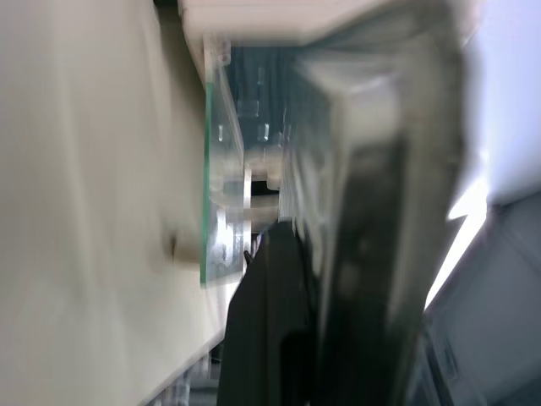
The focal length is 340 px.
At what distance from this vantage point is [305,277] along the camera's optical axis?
0.218 feet

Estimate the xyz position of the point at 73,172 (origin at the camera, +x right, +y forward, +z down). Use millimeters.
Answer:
(-80, 135, -13)

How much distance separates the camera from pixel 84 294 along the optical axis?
13.9 centimetres

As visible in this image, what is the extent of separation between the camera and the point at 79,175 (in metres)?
0.135

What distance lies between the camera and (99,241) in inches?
5.92

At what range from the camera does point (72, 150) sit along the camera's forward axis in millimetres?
130

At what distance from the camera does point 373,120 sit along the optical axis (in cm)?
7.4

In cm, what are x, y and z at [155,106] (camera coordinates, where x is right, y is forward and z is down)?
(-7.5, 21.7, -6.4)

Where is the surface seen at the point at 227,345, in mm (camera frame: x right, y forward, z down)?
(-8, 61, 26)

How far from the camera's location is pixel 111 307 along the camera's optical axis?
157 millimetres

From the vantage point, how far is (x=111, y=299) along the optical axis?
158 mm

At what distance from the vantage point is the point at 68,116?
0.130 metres
